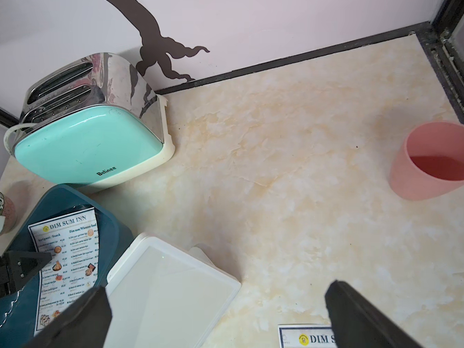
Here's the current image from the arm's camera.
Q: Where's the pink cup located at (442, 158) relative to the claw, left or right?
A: right
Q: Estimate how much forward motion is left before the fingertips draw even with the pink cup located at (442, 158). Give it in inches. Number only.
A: 8.6
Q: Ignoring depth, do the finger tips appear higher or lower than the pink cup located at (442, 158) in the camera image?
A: lower
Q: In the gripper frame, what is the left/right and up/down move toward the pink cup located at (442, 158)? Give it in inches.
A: right 11.6, down 1.6
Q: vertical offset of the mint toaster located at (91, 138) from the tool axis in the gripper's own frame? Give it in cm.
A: down 5.7
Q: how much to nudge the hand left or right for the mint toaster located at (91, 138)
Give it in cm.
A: left 23.0
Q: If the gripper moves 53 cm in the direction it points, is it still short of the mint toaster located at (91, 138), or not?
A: no
